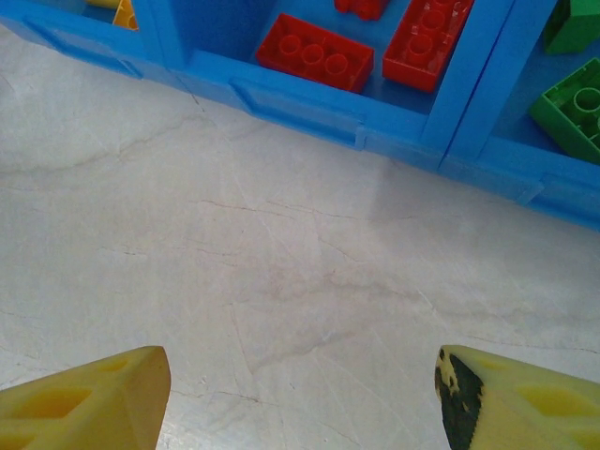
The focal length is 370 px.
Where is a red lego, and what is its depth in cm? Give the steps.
Location: (298, 49)
Edge pixels: (267, 36), (368, 76)
Size in the image = √((368 − 267)² + (76 − 36)²) = 109 px
Actual size ≈ 6.6 cm
Depth = focal length × actual size / size in the image = 370 × 6.6 / 109 = 22.4 cm
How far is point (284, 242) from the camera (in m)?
0.227
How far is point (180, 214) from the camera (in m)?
0.245
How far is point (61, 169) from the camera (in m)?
0.271
